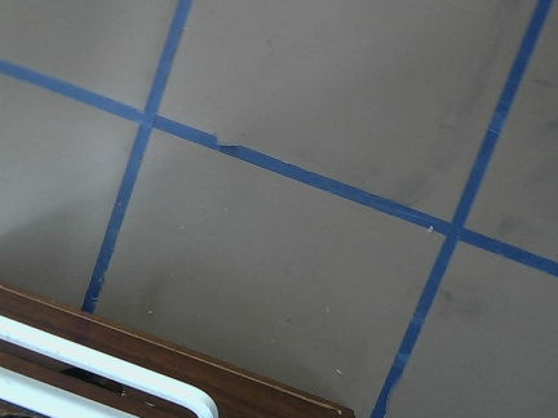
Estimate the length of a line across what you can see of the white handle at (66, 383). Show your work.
Physical size ≈ 3.8 cm
Endpoints: (54, 417), (81, 345)
Apparent size = √((81 − 54)² + (417 − 345)²) = 77 px
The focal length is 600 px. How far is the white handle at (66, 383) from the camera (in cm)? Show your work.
Depth = focal length × physical size / apparent size = 600 × 3.8 / 77 = 29.6 cm
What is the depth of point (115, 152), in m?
0.454
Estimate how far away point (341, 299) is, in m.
0.456
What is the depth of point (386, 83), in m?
0.431
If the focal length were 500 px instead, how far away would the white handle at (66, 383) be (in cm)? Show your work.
Depth = focal length × physical size / apparent size = 500 × 3.8 / 77 = 24.7 cm
